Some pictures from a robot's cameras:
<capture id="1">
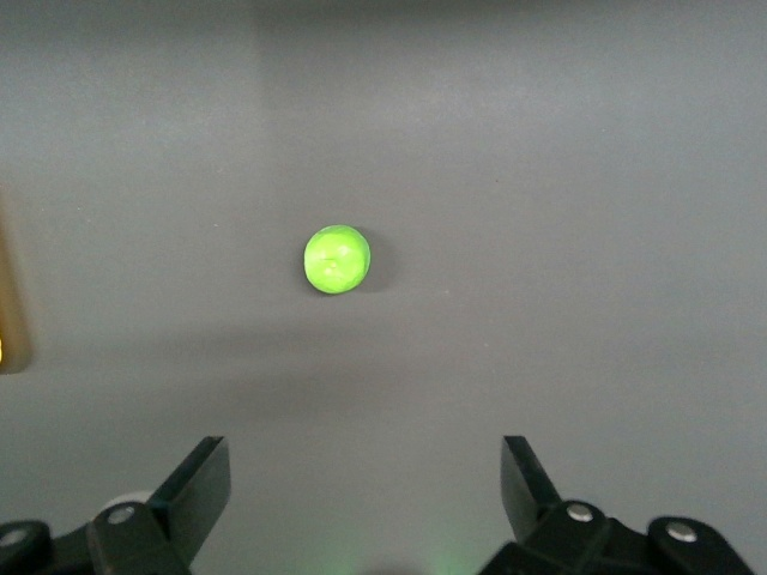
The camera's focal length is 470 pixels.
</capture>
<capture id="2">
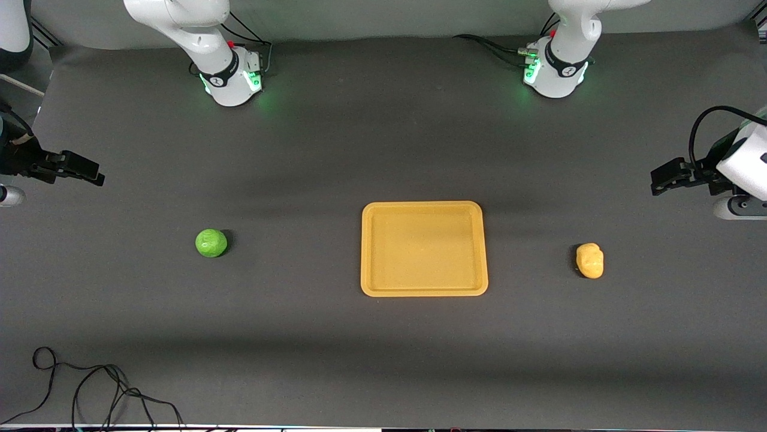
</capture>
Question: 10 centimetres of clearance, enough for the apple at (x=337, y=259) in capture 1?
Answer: Yes

